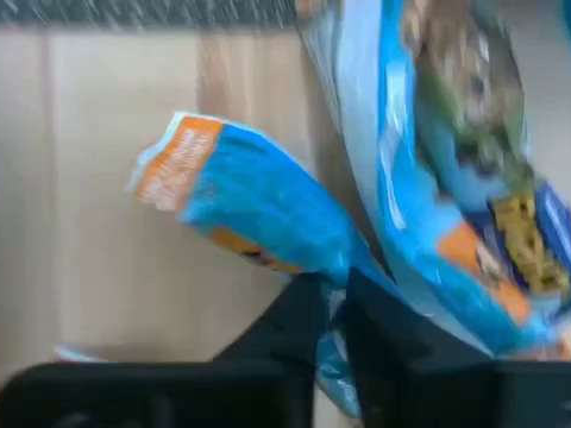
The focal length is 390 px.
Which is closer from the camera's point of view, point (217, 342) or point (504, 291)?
point (504, 291)

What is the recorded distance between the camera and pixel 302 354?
0.198 ft

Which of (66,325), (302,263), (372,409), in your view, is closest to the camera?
(372,409)

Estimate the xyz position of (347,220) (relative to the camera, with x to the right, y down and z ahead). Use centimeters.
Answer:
(1.7, 0.2, 10.3)

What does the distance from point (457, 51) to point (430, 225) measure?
51mm

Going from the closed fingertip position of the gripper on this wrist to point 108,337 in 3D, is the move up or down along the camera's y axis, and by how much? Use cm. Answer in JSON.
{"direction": "down", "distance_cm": 1.9}

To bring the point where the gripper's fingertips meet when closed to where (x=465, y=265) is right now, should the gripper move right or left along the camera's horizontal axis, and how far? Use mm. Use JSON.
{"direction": "right", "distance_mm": 38}

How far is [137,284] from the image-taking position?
0.401ft

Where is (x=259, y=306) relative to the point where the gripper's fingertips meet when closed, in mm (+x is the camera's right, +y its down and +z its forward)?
(-20, 11, 18)

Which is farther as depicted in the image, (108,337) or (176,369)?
(108,337)

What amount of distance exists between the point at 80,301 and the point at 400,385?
4.00 inches

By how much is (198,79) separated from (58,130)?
0.149ft

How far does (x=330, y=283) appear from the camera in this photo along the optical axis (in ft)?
0.325

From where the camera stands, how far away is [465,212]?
0.113 meters

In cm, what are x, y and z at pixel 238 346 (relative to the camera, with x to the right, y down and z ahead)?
(-0.8, 2.2, 6.3)

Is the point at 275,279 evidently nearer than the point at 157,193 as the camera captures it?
No

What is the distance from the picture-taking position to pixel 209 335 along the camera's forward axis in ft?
0.410

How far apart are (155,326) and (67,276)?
31 millimetres

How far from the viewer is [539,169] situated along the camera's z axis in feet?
0.453

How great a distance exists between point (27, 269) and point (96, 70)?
0.065m

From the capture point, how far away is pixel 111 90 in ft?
0.396

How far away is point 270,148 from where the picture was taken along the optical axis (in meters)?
0.095

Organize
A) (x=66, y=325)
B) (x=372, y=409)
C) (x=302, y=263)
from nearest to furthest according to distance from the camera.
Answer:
1. (x=372, y=409)
2. (x=302, y=263)
3. (x=66, y=325)

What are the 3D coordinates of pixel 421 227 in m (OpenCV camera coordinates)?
(0.038, 0.004, 0.108)

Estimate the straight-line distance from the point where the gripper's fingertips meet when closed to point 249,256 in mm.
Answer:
26

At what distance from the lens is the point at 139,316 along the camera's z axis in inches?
4.82
